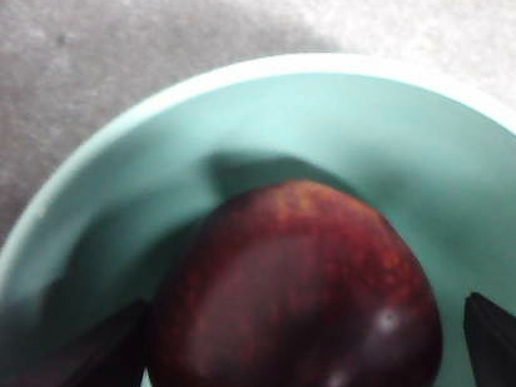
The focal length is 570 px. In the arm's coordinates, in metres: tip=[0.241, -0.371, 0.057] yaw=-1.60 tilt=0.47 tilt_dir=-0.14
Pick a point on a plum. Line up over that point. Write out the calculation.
Plum: at (294, 331)
Going straight down, the gripper lands at: (314, 312)
Offset right in the picture: about -0.005 m
Offset up in the picture: about 0.000 m
Picture right, in the arm's axes = (cos(yaw), sin(yaw)) = (cos(-1.60), sin(-1.60)) = (-0.029, -1.000)
Picture up, in the arm's axes = (-sin(yaw), cos(yaw)) = (1.000, -0.029)
Move = offset right * picture right + offset up * picture up = -0.005 * (-0.029, -1.000) + 0.000 * (1.000, -0.029) = (0.000, 0.005) m
New position = tip + move = (0.241, -0.371) + (0.000, 0.005) = (0.241, -0.366) m
Distance to move = sqrt(0.000^2 + 0.005^2) = 0.005 m
Lined up already (within 0.02 m)? 0.005 < 0.02, so yes
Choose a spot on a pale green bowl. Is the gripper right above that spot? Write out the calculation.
Pale green bowl: at (313, 65)
Going straight down, the gripper lands at: (314, 312)
Offset right in the picture: about -0.001 m
Offset up in the picture: about 0.046 m
Picture right, in the arm's axes = (cos(yaw), sin(yaw)) = (cos(-1.60), sin(-1.60)) = (-0.029, -1.000)
Picture up, in the arm's axes = (-sin(yaw), cos(yaw)) = (1.000, -0.029)
Move = offset right * picture right + offset up * picture up = -0.001 * (-0.029, -1.000) + 0.046 * (1.000, -0.029) = (0.046, 0.000) m
New position = tip + move = (0.241, -0.371) + (0.046, 0.000) = (0.287, -0.371) m
Distance to move = sqrt(0.046^2 + 0.000^2) = 0.046 m
Lined up (within 0.02 m)? 0.046 >= 0.02, so no
